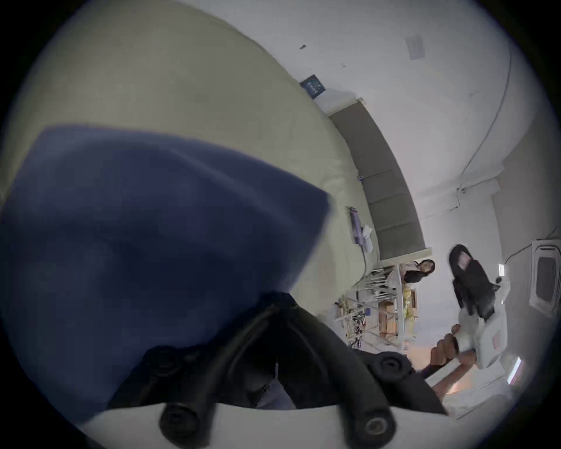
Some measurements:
**If I'm looking through this camera, how far away is the spot at (388, 258)?**
78.3 centimetres

**Tell me the distance between the camera and the spot at (364, 244).**
65.6 centimetres

**If you stretched a string from the spot at (363, 234) straight to the spot at (375, 104), how long would it be?**
125.1 centimetres

**Can you estimate how far the spot at (388, 258) is from the spot at (256, 116)?**
91.0 centimetres

**Please compare the spot at (188, 111) and the spot at (363, 234) and say which is nearer to the camera.**
the spot at (188, 111)

